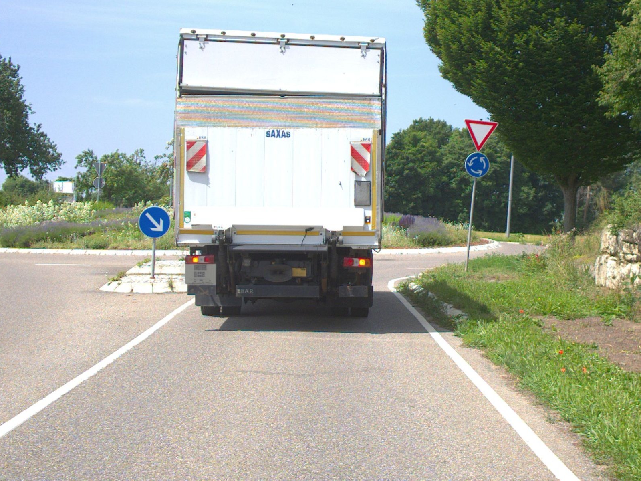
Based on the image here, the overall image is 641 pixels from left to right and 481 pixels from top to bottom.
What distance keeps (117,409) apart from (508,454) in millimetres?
3143

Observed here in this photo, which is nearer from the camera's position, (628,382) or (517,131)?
(628,382)

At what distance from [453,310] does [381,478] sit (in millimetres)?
12595

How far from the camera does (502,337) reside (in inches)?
619

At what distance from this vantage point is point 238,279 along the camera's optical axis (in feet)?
55.6

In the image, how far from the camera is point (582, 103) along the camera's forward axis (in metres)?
32.6

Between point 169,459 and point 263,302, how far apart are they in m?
11.1

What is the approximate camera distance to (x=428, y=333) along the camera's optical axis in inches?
678

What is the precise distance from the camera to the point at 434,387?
38.7 feet

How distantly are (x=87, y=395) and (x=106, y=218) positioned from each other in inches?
1486

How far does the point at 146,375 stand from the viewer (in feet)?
40.5

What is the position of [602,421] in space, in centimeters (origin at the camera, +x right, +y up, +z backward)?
(199, -127, -968)

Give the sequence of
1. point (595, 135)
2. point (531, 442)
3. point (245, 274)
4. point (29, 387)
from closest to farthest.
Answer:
point (531, 442)
point (29, 387)
point (245, 274)
point (595, 135)

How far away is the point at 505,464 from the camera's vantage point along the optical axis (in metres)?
8.39

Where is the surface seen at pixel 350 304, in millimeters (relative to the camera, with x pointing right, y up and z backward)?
(410, -864, -18771)

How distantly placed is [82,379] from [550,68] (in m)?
22.2

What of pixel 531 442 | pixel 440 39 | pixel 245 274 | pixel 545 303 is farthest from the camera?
pixel 440 39

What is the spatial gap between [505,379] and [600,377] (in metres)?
1.04

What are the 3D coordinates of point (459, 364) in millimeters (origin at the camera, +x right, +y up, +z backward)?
(1391, -1237, -13764)

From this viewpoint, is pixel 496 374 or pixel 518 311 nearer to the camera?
pixel 496 374

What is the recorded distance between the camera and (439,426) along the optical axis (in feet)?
31.8

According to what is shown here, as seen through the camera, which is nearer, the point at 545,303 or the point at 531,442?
the point at 531,442

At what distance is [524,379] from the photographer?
41.2ft
